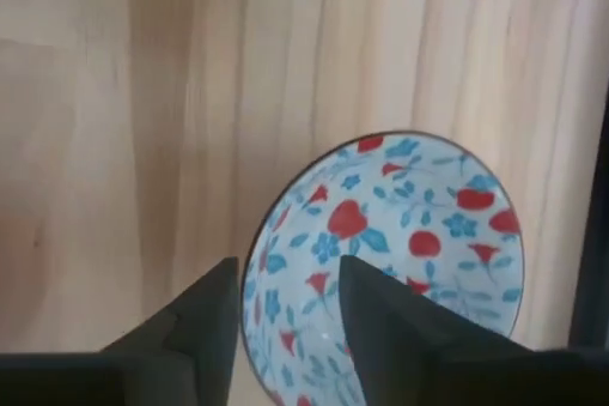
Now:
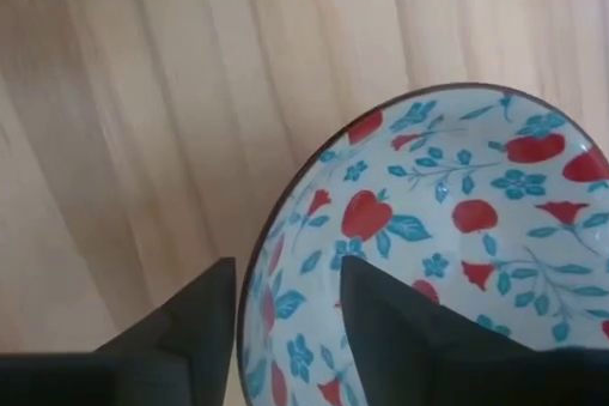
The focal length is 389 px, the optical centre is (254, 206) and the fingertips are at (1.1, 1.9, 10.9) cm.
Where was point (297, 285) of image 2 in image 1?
[284, 253]
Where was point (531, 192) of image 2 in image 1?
[467, 233]
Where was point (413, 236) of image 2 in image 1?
[377, 247]
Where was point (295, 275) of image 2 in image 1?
[286, 244]
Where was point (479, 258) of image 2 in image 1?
[420, 277]
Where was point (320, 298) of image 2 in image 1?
[296, 270]
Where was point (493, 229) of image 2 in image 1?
[435, 257]
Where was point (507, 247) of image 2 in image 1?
[442, 273]
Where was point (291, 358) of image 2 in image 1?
[266, 302]
